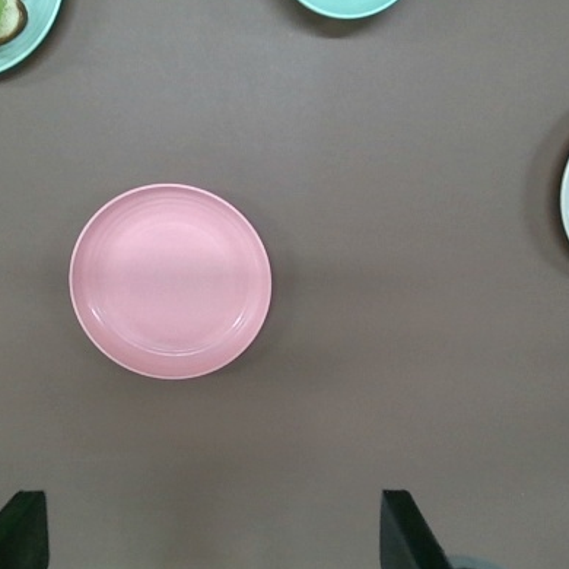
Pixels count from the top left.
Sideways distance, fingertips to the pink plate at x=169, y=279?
73 mm to the left.

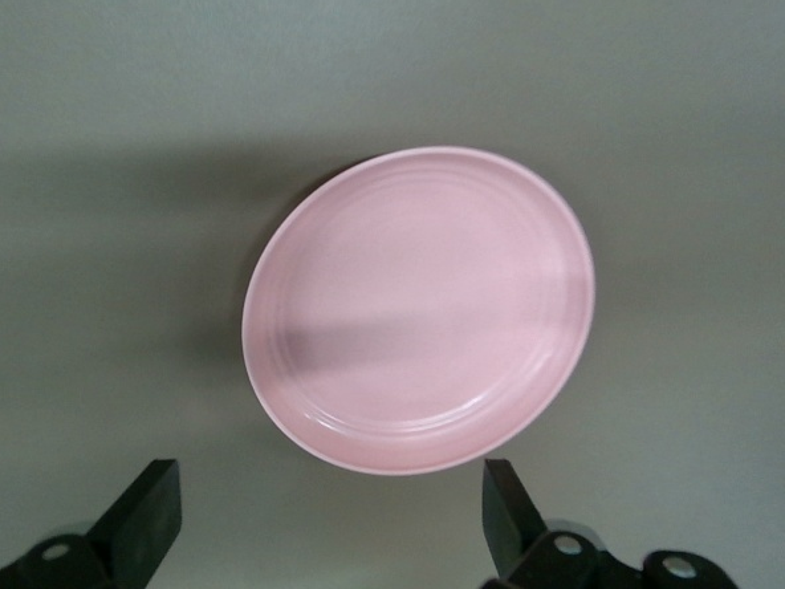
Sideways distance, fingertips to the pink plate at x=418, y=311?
41 mm to the right.

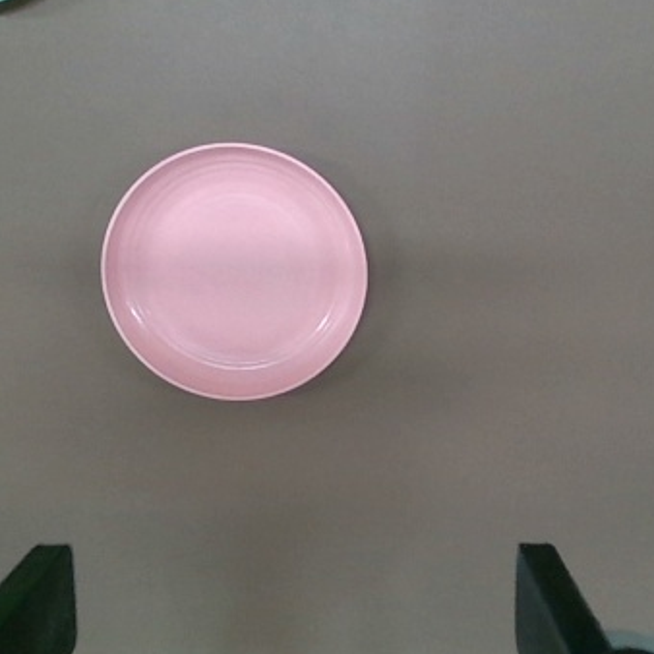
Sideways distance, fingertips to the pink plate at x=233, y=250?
76 mm to the left.

